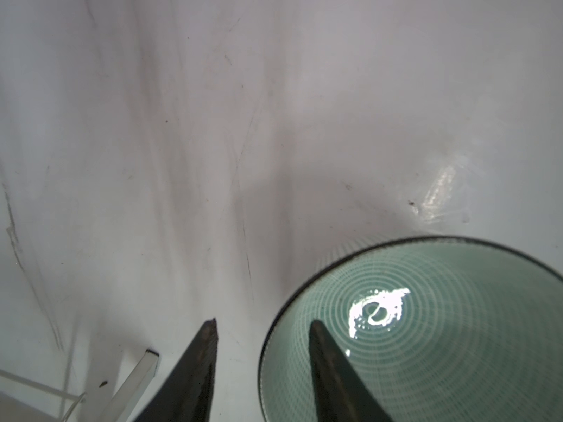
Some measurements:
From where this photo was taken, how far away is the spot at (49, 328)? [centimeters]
16.5 centimeters.
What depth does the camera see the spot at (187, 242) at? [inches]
5.6 inches.
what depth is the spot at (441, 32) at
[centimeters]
11.1 centimeters.
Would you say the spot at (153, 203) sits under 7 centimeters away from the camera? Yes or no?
No.
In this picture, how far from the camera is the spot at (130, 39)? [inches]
4.6 inches.
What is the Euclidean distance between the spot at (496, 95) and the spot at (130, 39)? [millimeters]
184 millimeters.
